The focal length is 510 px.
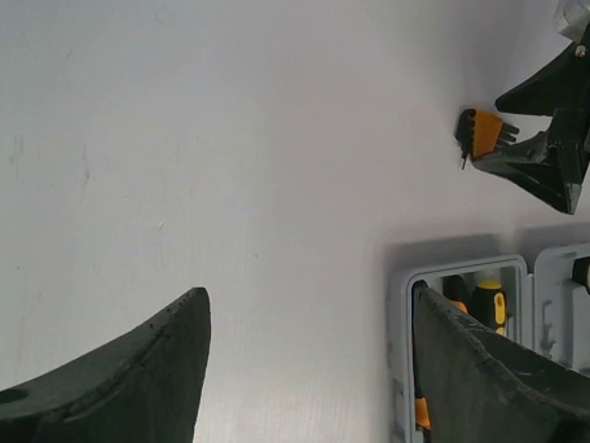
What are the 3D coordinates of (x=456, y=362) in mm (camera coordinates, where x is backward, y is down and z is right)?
(-102, 29, 33)

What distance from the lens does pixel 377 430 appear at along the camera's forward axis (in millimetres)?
355

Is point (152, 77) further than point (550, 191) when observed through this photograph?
No

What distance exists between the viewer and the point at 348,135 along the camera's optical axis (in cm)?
33.6

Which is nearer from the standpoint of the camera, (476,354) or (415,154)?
(476,354)

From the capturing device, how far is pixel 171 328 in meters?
0.111

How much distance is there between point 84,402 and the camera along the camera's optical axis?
2.82 inches

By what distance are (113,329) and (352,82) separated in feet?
0.698

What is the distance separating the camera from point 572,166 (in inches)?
11.45

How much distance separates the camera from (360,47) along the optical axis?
13.28 inches

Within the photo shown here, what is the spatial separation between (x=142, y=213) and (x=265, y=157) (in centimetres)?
8.0

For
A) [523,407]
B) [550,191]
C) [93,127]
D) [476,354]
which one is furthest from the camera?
[550,191]

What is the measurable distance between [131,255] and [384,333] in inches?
7.14

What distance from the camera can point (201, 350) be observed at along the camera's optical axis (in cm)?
13.7

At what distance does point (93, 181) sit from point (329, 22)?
0.176 metres

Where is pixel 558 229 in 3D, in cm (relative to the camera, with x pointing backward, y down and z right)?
(-42.8, 0.7, 23.0)

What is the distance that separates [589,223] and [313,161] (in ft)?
0.940

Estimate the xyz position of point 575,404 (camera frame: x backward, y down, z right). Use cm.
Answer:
(-6.2, 2.4, 3.6)

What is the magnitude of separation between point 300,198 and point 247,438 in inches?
6.09

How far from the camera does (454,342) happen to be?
4.05 inches

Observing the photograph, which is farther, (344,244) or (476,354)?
(344,244)

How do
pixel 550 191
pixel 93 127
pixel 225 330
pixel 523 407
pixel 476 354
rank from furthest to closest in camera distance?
pixel 550 191, pixel 225 330, pixel 93 127, pixel 476 354, pixel 523 407

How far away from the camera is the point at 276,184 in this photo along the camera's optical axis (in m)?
0.315
